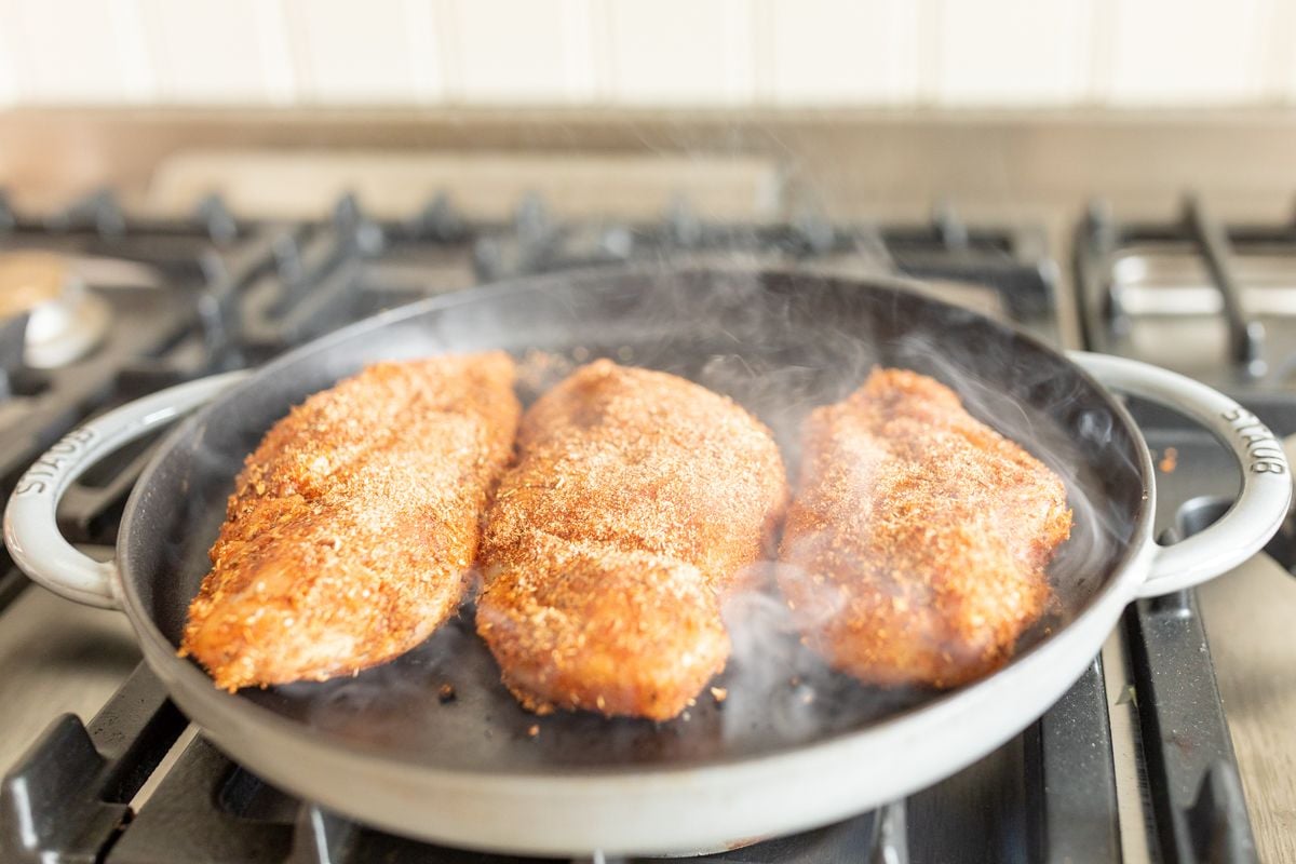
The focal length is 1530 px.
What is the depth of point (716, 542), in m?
0.468
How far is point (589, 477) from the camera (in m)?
0.490
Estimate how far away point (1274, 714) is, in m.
0.456
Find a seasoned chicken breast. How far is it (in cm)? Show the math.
Pixel: (624, 541)
Edge pixels: (563, 707), (682, 378)
Size in the image = sqrt((682 - 563)^2 + (707 - 378)^2) = 350 px
True size ≈ 10.7 cm
Distance = focal length * true size / size in the image = 1530 * 10.7 / 350 = 46.8 cm
